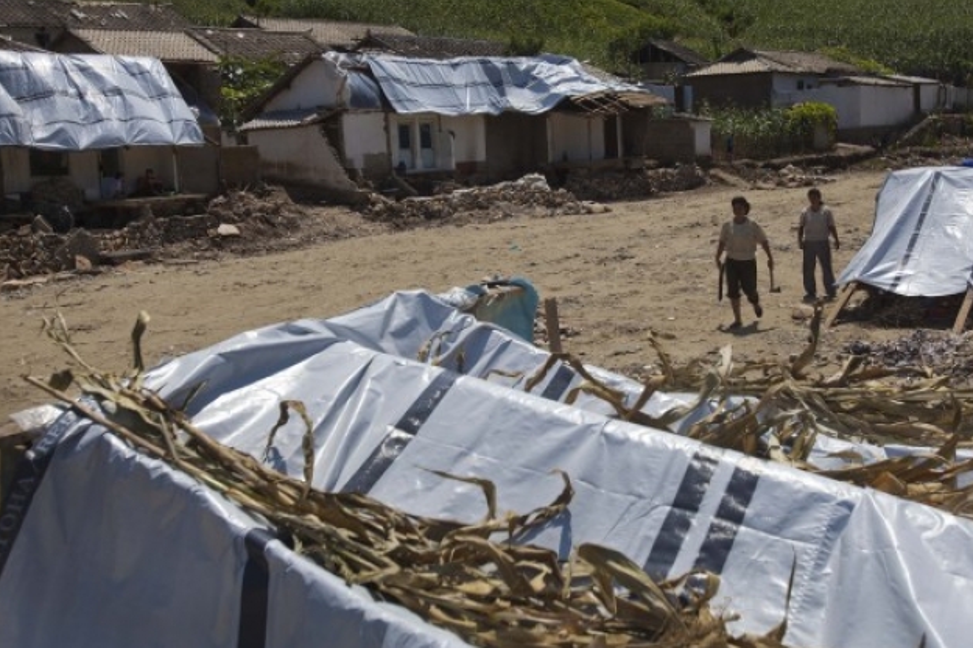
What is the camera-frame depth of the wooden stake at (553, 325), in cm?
639.1
